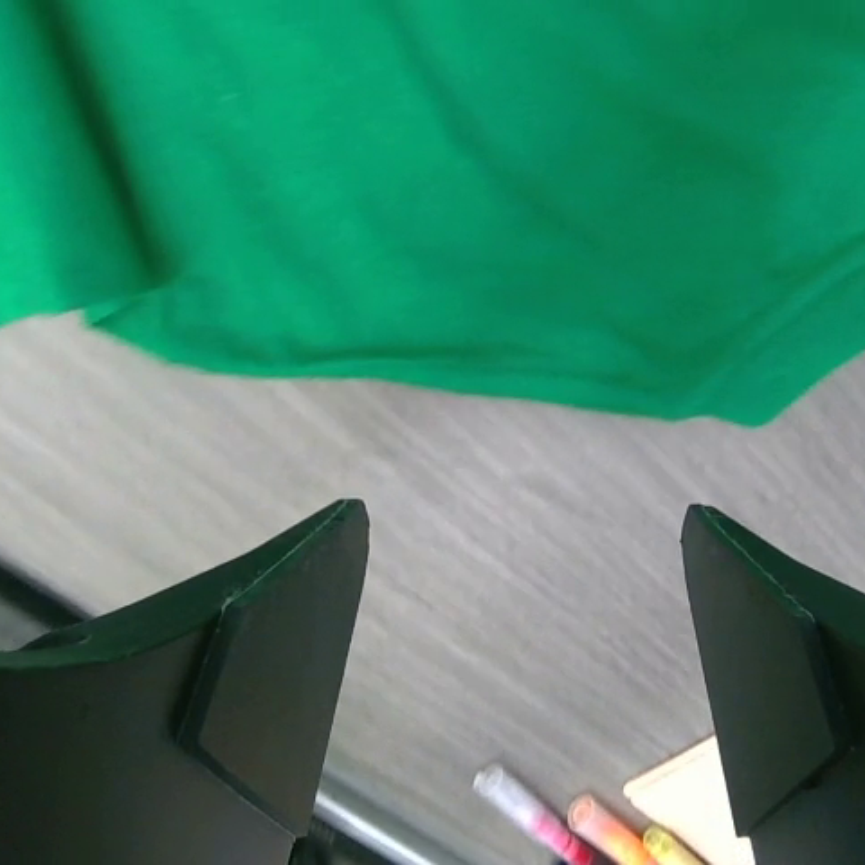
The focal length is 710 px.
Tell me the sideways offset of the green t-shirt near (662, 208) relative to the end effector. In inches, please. right: 1.3
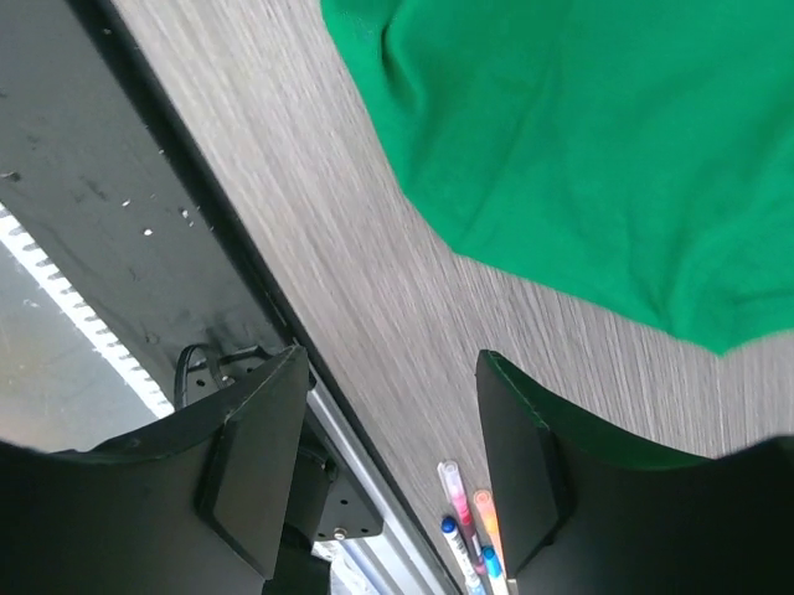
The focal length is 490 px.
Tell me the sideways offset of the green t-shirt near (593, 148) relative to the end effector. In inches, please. right: 3.4
